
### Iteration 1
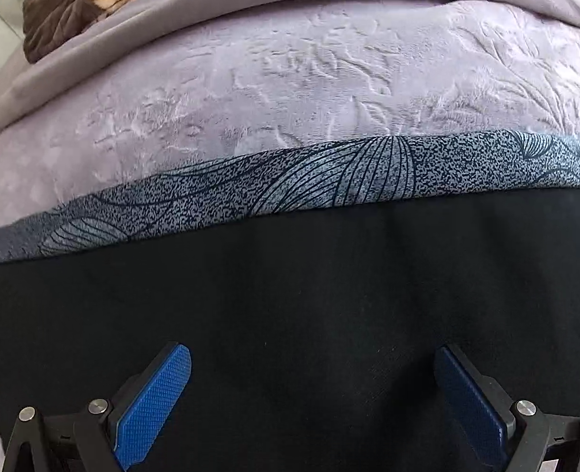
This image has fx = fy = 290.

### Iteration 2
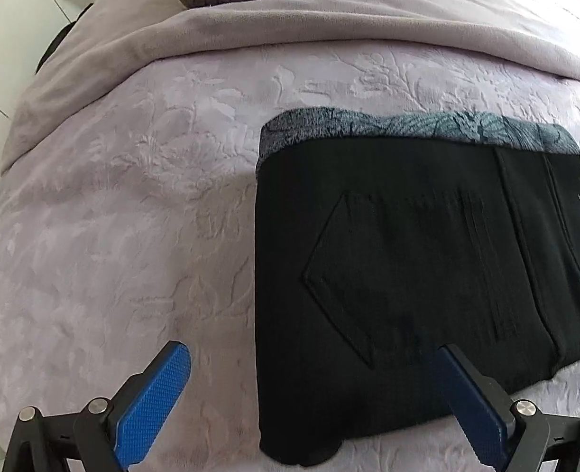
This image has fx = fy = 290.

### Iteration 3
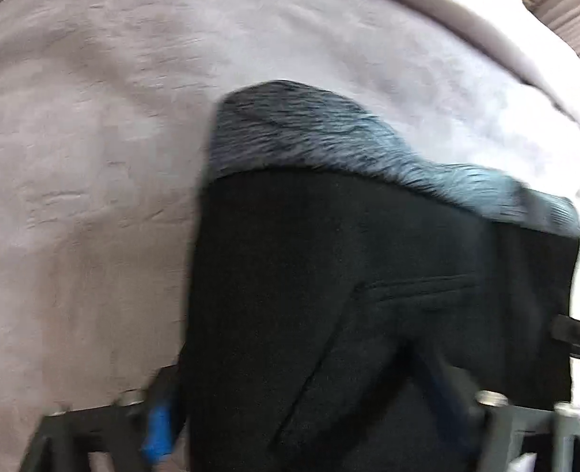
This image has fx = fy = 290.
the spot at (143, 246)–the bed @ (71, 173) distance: 7 cm
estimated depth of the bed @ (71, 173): 13 cm
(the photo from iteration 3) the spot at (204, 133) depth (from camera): 15 cm
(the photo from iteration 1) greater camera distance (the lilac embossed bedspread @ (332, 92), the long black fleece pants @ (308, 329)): the lilac embossed bedspread
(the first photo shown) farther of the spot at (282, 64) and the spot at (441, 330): the spot at (282, 64)
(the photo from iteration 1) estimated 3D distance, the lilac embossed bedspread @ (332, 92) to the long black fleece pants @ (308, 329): 12 cm
